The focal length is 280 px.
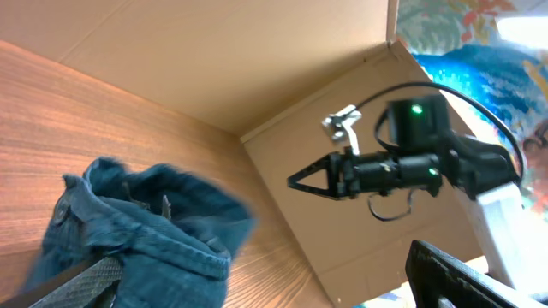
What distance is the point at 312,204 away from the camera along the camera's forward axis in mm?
1086

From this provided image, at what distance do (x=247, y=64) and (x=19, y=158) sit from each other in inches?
23.67

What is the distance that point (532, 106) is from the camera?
7.176 ft

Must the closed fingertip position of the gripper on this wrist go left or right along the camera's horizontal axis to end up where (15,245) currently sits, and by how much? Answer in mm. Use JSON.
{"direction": "left", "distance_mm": 298}

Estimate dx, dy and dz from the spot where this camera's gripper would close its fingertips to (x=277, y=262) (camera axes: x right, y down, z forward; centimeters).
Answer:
(1.1, 29.3, 74.7)

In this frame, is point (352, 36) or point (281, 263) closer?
point (281, 263)

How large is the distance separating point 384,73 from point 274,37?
52.2 centimetres

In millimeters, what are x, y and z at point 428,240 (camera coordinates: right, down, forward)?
(517, 289, 924)

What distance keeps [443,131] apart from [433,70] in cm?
254.3

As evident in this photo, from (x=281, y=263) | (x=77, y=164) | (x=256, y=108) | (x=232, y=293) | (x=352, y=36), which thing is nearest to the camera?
(x=77, y=164)

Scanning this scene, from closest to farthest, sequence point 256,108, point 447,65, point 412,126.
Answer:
point 412,126, point 256,108, point 447,65

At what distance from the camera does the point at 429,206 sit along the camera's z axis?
943 mm

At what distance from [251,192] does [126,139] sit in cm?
49.2

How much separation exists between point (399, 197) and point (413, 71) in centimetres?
47.9

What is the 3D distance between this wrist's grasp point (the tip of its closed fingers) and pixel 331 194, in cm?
30.5

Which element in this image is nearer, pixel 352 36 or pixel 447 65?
pixel 352 36

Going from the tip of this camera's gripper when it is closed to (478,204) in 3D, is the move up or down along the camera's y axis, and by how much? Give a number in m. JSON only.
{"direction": "down", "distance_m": 0.033}

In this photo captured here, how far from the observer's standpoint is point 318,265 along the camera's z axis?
3.428 feet

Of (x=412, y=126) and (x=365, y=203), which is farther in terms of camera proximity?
(x=365, y=203)

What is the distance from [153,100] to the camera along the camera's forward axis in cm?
77.7

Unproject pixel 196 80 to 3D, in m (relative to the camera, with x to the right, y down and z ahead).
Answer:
(-0.224, -0.213, 0.798)

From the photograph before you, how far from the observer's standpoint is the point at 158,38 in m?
0.619

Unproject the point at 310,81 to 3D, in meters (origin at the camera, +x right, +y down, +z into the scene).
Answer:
(0.142, -0.290, 1.100)

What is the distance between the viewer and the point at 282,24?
2.497ft

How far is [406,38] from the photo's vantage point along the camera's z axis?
2.602 metres

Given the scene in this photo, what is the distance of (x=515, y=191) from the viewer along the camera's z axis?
354mm

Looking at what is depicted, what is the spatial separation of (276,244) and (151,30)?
27.37 inches
